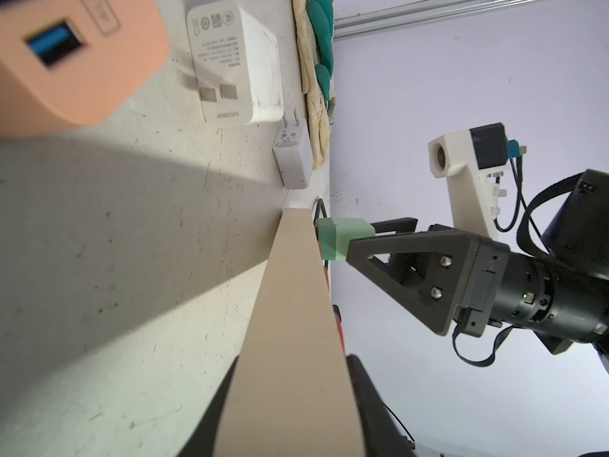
<question>Work out how far pixel (x=5, y=286) is from the camera's viewpoint.
Options: 0.062 m | 0.032 m</question>
<answer>0.062 m</answer>
<question>Which is closest to the camera between pixel (x=67, y=394) and pixel (x=484, y=147)?
Options: pixel (x=484, y=147) | pixel (x=67, y=394)</question>
<answer>pixel (x=67, y=394)</answer>
<question>i need the depth for pixel (x=210, y=123)
Options: 0.032 m | 0.066 m | 0.134 m</question>
<answer>0.134 m</answer>
